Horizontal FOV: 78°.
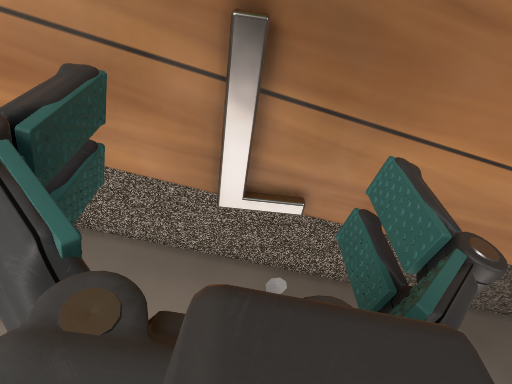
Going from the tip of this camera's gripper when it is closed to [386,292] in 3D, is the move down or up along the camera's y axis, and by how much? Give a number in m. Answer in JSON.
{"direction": "down", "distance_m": 0.047}

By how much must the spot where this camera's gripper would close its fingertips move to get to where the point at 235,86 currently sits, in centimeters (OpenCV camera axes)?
(-0.4, -3.8, 0.8)

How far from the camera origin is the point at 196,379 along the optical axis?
0.076 ft

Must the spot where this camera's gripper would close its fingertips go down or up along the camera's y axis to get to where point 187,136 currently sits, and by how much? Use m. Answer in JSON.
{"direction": "up", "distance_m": 0.020}

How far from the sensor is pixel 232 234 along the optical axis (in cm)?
123.8

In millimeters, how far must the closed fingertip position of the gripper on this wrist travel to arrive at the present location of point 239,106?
34

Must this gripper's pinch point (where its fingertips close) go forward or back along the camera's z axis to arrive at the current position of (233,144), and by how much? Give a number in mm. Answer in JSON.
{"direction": "forward", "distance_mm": 27}

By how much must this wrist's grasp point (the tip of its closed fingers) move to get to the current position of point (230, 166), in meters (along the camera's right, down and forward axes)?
(-0.008, -0.004, 0.035)

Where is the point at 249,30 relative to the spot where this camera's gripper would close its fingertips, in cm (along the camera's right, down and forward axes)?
(0.3, -5.6, -0.6)

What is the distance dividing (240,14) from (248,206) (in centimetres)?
10.1

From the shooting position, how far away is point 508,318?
5.174 feet

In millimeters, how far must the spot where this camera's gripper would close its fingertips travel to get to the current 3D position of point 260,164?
45

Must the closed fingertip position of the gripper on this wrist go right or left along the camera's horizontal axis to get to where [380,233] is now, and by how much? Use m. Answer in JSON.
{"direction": "right", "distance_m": 0.061}

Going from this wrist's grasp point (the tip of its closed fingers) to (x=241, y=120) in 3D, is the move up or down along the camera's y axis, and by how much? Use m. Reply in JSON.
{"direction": "up", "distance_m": 0.025}

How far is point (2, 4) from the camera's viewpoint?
0.131 metres

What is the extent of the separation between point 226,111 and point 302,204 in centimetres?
7.2

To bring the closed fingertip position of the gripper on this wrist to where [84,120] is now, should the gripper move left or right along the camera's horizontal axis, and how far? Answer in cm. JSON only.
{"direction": "left", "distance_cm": 4.9}

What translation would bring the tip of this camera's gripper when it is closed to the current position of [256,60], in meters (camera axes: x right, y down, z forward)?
(0.006, -0.047, 0.001)

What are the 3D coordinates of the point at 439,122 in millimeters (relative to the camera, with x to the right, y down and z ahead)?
(95, -36, 163)

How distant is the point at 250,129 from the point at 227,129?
0.011m
